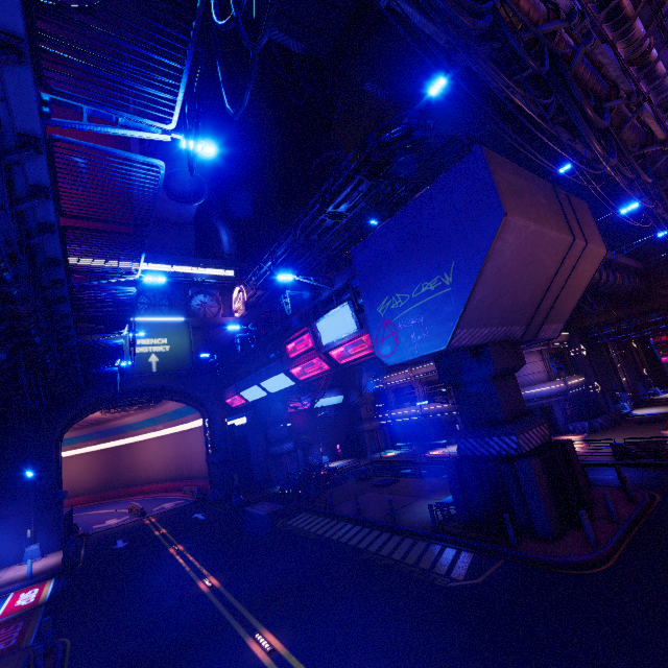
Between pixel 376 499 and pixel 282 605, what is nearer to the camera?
pixel 282 605

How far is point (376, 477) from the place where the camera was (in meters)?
27.9

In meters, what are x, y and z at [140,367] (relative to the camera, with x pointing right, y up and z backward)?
(-18.31, -3.21, -31.58)

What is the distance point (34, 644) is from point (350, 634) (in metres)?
11.8

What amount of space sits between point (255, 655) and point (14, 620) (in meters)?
13.8

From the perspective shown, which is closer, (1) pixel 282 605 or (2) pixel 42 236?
(2) pixel 42 236

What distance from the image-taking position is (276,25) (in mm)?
11539

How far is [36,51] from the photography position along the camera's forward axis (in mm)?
5410

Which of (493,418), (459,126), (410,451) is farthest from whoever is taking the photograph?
(410,451)

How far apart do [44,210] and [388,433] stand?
40889mm

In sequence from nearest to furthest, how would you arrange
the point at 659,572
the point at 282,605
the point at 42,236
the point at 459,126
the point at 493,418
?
1. the point at 42,236
2. the point at 659,572
3. the point at 282,605
4. the point at 493,418
5. the point at 459,126

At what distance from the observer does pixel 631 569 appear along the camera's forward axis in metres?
9.72

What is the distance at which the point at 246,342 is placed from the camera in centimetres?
2672

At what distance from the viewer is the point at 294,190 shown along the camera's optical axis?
59.1 metres

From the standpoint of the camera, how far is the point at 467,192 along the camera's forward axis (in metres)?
11.6

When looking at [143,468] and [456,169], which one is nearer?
[456,169]

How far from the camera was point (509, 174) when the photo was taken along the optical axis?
39.6 ft

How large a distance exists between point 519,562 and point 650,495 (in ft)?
26.2

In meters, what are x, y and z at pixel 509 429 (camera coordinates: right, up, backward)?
(7.20, -3.91, -13.67)

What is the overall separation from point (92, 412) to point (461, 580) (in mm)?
35526

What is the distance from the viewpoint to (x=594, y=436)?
2636 cm

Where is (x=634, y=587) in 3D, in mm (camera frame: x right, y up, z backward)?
(8058, -6797, -8969)

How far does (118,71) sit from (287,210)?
30.5 metres
